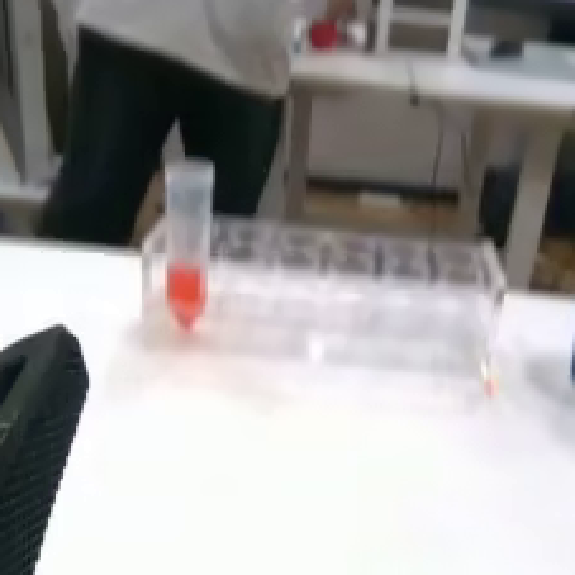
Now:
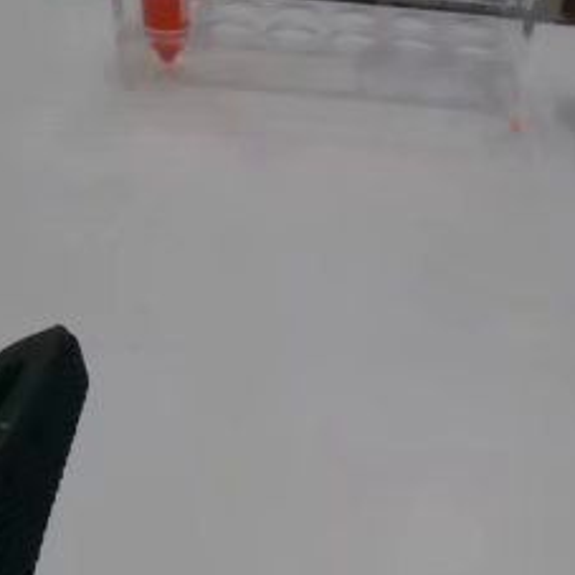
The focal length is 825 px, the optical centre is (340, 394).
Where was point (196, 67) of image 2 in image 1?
[211, 332]
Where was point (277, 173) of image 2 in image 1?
[278, 429]
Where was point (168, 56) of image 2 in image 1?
[187, 324]
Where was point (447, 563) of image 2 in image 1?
out of view
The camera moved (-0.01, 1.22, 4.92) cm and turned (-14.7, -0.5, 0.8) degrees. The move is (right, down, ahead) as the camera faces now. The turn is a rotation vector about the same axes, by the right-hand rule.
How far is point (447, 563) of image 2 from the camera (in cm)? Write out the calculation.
In image 1: out of view, so can't triangulate
Depth by eye ~ 26.6 cm
